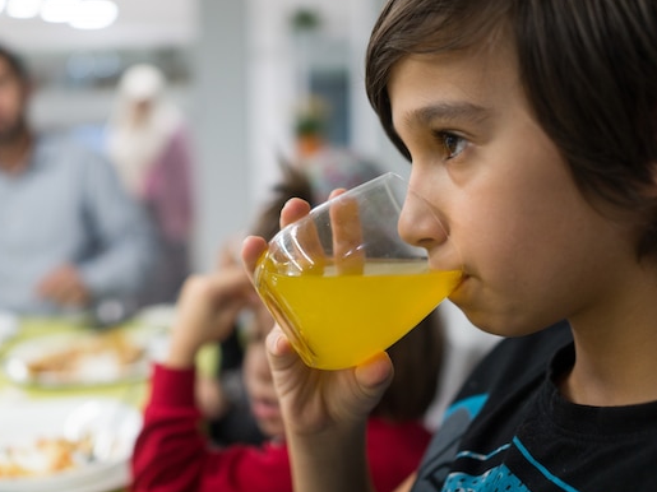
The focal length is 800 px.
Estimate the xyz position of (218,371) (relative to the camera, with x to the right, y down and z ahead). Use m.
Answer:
(-0.28, 0.32, 2.03)

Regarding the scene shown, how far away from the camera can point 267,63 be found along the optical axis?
20.4ft

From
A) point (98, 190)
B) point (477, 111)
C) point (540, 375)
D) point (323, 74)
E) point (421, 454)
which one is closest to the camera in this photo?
point (477, 111)

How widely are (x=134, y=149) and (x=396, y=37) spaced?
9.00 ft

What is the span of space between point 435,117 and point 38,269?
255 centimetres

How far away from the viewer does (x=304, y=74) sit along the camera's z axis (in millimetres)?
6101

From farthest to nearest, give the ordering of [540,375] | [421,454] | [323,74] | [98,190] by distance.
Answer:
[323,74] > [98,190] > [421,454] > [540,375]

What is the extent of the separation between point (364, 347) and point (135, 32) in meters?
2.81

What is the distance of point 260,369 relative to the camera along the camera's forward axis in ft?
4.77

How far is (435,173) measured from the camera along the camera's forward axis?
27.2 inches

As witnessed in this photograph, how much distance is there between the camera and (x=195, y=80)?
9.89ft

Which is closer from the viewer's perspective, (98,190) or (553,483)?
(553,483)

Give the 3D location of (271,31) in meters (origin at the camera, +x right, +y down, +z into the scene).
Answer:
(-0.43, -1.60, 5.97)

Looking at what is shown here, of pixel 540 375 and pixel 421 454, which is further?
pixel 421 454

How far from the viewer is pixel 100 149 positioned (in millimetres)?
3198

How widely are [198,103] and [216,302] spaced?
1.69 m

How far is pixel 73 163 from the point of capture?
302 centimetres

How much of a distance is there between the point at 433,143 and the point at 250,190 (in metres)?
2.43

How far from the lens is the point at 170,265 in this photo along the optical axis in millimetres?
3299

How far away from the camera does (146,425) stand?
4.27ft

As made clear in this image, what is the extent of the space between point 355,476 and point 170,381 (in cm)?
51

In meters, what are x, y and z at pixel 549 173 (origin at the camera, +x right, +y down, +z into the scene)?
(0.17, -0.06, 0.63)

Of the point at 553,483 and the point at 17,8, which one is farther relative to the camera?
the point at 17,8
